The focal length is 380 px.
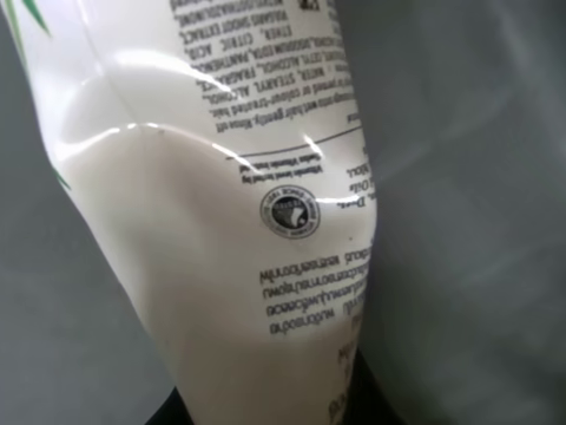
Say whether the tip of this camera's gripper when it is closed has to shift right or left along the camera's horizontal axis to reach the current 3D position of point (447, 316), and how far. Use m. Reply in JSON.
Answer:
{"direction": "right", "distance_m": 0.051}

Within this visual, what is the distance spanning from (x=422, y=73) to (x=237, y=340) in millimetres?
77

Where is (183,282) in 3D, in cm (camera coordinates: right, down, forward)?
(-1.8, 1.3, 7.0)

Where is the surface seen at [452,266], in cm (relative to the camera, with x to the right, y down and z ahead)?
(4.6, 1.5, 10.7)

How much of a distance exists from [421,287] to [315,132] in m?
0.063

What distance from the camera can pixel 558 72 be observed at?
0.313 feet

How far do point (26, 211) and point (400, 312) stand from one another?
10.7 centimetres

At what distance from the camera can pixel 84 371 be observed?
111 mm

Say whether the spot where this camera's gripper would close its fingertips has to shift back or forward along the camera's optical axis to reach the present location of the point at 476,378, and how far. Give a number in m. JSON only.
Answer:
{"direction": "forward", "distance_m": 0.018}

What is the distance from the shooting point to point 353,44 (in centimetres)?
9.7

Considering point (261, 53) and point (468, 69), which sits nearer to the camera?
point (261, 53)

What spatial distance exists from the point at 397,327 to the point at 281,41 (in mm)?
84

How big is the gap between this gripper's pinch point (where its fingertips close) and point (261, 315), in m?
0.031

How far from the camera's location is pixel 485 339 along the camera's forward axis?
4.38 inches

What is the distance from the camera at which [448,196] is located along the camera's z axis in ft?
0.337

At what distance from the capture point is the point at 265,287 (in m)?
0.068

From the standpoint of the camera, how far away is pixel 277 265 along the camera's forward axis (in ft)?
0.221

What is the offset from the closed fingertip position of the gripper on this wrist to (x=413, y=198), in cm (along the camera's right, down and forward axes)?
(3.9, -3.8, 0.8)

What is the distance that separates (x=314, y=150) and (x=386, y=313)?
63 mm

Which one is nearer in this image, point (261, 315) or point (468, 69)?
point (261, 315)

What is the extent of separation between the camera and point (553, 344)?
0.368 ft

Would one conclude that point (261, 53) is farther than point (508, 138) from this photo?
No

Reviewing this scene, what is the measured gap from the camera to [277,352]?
0.222 ft

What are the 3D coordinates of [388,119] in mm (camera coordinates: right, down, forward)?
(27, -24, 99)
